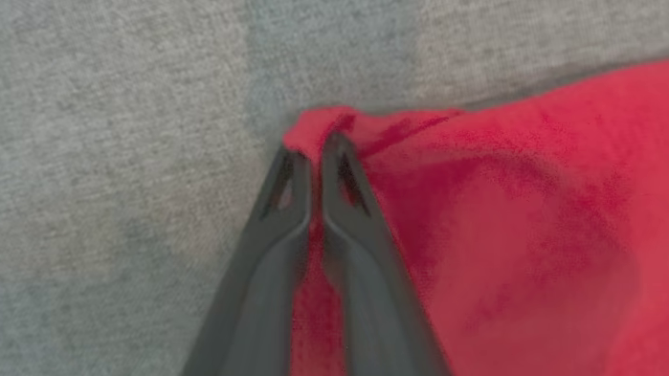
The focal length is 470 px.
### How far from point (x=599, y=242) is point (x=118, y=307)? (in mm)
102 millimetres

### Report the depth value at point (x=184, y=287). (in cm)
10.2 centimetres

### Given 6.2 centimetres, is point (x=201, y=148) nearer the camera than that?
no

